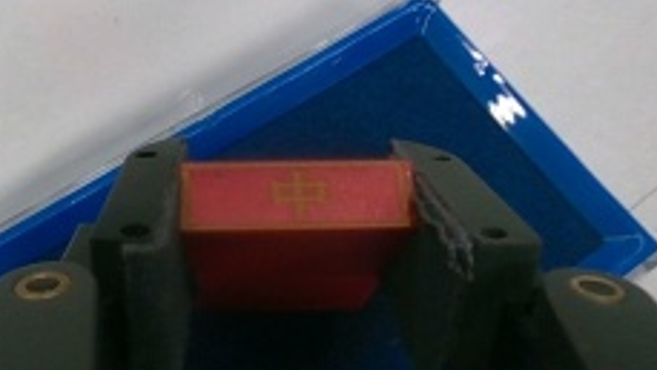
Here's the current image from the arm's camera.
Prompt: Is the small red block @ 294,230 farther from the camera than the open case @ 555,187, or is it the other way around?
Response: Probably the open case.

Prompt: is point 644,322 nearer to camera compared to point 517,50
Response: yes

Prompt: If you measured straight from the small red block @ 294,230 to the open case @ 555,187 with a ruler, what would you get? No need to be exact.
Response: approx 0.08 metres

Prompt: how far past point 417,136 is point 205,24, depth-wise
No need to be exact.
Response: Point 205,24 is farther by 0.02 metres.

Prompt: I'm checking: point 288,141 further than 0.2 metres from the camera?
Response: no

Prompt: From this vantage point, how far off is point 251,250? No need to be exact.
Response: The depth is 0.10 metres.

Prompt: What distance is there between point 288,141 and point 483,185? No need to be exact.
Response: I get 0.06 metres.

